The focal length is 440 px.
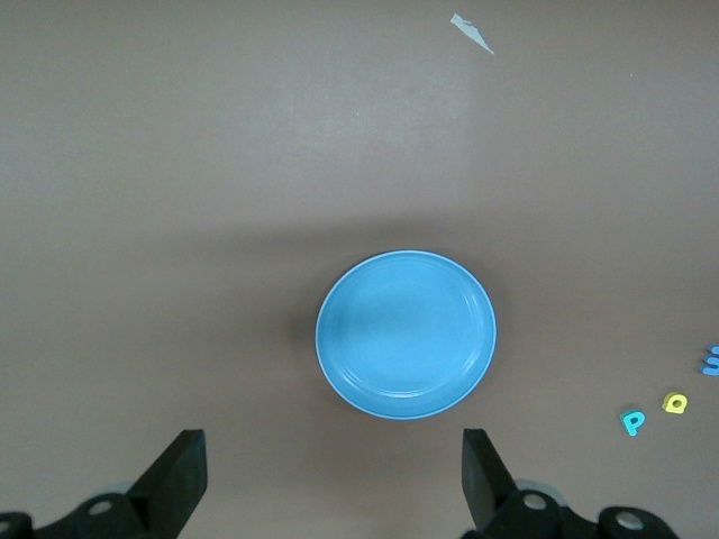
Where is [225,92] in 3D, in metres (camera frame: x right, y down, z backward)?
(-0.136, -0.180, -0.428)

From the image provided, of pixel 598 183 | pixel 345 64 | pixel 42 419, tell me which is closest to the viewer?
pixel 345 64

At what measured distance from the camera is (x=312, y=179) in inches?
17.81

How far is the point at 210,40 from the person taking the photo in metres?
0.416

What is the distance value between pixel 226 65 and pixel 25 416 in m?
0.460

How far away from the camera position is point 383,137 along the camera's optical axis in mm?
445

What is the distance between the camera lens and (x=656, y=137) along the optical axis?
0.456 m

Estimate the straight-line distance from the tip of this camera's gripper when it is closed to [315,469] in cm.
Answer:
41.8

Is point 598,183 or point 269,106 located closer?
point 269,106

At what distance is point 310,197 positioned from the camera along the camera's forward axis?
45.7 cm

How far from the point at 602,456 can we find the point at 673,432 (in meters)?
0.093

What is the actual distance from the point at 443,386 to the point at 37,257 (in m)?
0.467

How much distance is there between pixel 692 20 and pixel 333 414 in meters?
0.561

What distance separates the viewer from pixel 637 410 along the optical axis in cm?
53.7

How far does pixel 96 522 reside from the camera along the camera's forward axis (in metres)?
0.098

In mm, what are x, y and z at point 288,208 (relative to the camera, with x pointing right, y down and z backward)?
(-79, -70, -459)

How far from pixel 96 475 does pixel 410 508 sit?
1.290ft

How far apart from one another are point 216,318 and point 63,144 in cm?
23.2

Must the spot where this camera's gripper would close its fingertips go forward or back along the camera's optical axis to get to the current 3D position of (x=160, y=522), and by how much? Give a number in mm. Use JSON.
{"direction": "back", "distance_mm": 47}

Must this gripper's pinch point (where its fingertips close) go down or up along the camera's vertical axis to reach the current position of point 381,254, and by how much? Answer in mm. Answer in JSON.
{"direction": "up", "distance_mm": 84}

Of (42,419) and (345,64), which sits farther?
(42,419)

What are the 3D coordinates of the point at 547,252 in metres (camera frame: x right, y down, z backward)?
(0.205, -0.025, -0.482)

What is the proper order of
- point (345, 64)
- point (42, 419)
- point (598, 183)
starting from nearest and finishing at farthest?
1. point (345, 64)
2. point (598, 183)
3. point (42, 419)

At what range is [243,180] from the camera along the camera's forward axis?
1.476 ft

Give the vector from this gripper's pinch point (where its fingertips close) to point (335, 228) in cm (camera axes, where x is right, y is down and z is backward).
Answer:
(-1.9, -11.1, -30.2)

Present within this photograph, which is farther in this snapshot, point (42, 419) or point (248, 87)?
point (42, 419)

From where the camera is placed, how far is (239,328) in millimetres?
489
